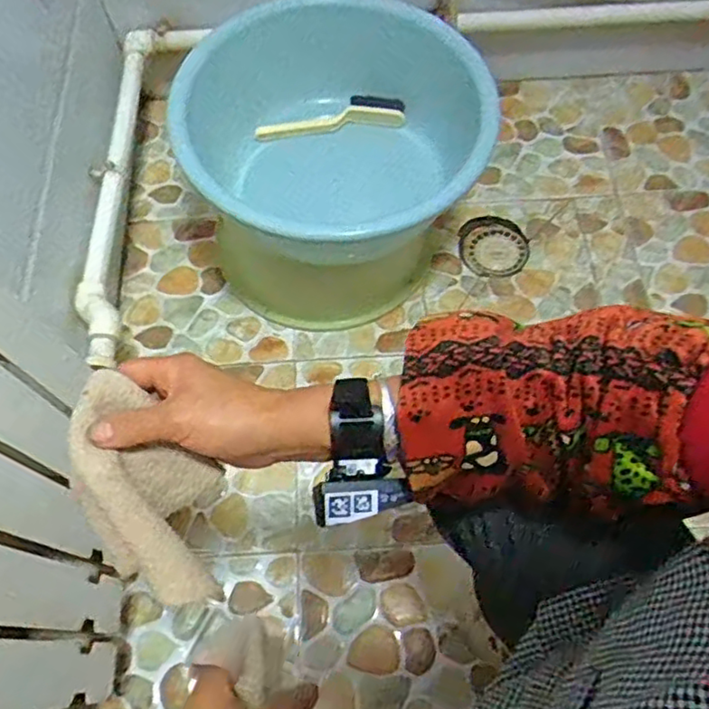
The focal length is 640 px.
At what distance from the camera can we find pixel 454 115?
950mm

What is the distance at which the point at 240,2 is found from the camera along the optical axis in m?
1.11

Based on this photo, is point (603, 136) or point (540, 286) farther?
point (603, 136)

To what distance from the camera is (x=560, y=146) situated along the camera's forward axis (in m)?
1.20

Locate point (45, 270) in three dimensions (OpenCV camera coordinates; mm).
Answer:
(-396, -107, 820)

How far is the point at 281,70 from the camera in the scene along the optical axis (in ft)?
3.21

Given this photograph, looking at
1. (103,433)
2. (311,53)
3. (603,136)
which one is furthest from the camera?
(603,136)

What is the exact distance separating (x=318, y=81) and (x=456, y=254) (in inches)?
14.13

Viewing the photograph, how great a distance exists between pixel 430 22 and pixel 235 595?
83.0 cm

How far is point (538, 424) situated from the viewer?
406 mm

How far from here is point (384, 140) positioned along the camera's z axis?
1.00 m

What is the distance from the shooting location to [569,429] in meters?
0.40

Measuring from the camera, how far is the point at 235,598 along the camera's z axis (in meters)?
0.85

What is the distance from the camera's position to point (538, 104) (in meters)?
1.24

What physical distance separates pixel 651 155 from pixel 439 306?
54.2cm

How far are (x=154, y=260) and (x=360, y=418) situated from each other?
0.77 m

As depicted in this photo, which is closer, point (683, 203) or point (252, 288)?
point (252, 288)

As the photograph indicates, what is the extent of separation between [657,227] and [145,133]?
0.95 m

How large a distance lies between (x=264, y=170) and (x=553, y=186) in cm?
53.1

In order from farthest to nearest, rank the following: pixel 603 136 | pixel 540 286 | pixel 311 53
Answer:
pixel 603 136, pixel 540 286, pixel 311 53

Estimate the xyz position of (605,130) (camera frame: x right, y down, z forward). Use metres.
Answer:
(0.481, -0.429, 1.225)

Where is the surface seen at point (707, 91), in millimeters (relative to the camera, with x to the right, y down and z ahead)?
(718, -534, 1299)

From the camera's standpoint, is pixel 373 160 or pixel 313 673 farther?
pixel 373 160
